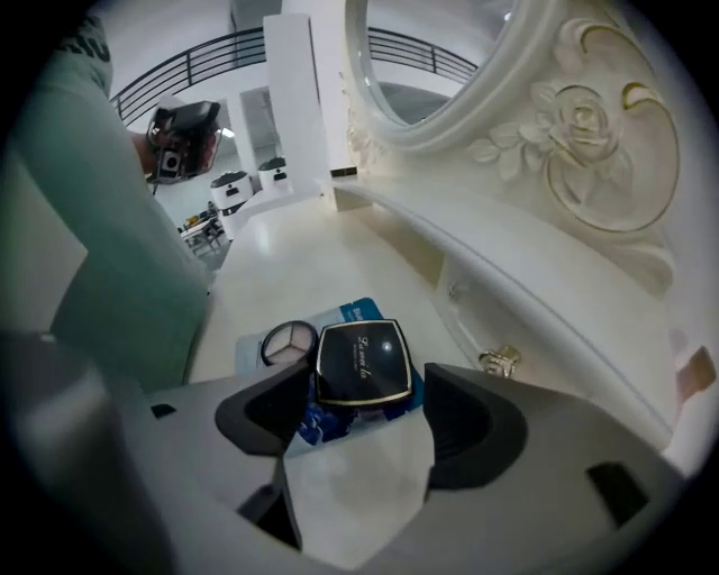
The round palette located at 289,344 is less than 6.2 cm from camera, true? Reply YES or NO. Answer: NO
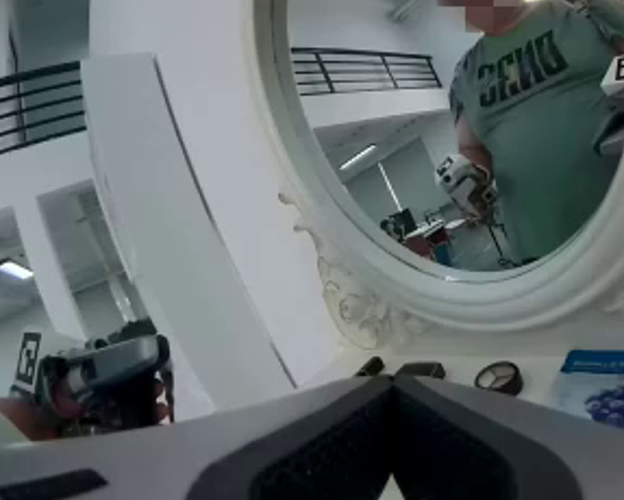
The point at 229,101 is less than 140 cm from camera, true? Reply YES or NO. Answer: YES
